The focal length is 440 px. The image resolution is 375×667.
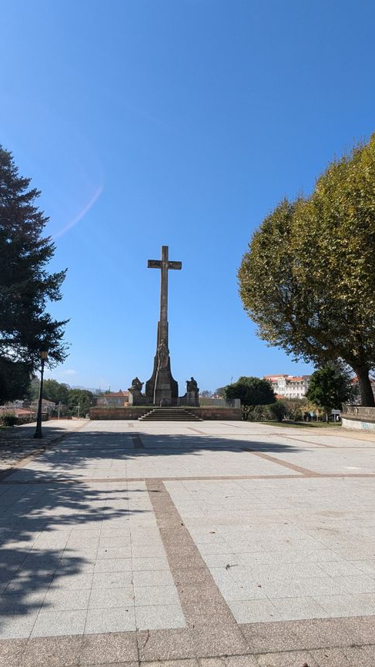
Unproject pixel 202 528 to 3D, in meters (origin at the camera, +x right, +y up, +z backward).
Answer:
(0.19, -2.56, -5.92)

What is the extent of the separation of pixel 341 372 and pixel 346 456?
48385 millimetres

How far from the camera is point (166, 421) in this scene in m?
32.1

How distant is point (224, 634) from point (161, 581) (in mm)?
1046

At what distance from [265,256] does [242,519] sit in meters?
25.0

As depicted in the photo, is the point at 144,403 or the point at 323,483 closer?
the point at 323,483

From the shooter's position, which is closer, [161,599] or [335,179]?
[161,599]

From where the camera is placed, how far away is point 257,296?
30550 mm

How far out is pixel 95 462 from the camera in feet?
38.1

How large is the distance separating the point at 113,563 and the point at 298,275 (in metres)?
24.3

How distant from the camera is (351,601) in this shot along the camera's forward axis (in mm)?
3947

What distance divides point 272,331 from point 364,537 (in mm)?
25840

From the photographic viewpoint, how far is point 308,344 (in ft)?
99.0

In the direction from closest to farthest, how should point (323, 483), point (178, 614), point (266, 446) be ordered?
1. point (178, 614)
2. point (323, 483)
3. point (266, 446)

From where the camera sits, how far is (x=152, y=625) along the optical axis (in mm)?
3509

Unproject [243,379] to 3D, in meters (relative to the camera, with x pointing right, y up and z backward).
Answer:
(6.85, -5.48, -53.98)

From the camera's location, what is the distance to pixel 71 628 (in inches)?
136

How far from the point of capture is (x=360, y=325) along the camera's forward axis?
84.6 ft

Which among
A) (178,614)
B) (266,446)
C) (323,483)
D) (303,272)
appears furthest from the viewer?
(303,272)

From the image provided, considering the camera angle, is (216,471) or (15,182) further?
(15,182)

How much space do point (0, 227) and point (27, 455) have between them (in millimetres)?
9963

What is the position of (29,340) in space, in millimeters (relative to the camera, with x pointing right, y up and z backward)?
(-6589, -276, -18166)

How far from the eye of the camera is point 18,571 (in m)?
4.48
